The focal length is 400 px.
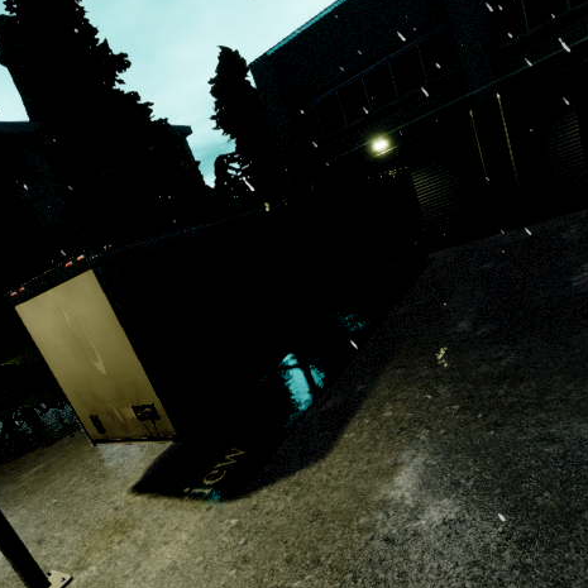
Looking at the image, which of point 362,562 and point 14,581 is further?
point 14,581

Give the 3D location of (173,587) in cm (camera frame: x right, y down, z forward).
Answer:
(-129, 317, 408)

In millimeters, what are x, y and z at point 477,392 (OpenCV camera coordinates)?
(2616, 1429, 5549)

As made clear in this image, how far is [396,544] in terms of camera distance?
3.54 metres

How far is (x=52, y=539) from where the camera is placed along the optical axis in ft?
19.8

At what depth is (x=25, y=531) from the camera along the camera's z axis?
6.61 m

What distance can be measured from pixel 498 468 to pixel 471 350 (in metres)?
3.19

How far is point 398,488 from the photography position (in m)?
4.25

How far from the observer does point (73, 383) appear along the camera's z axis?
5.84 metres

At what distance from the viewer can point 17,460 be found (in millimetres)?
10819

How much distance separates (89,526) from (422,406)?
17.8ft

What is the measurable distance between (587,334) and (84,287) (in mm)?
7057

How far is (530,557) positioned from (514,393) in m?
2.59

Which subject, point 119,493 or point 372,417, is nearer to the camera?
point 372,417

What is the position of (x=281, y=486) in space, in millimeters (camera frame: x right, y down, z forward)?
(-164, 2577, 5132)

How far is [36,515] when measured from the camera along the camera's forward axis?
7.09m

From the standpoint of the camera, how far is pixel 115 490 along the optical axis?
6866mm

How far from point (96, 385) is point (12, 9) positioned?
1412cm

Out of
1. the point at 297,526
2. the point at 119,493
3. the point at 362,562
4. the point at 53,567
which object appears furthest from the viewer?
the point at 119,493

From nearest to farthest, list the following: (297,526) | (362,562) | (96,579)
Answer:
(362,562) → (297,526) → (96,579)

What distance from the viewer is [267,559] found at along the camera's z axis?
3.96 m

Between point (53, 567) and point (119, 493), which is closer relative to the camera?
point (53, 567)

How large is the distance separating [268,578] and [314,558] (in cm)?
49
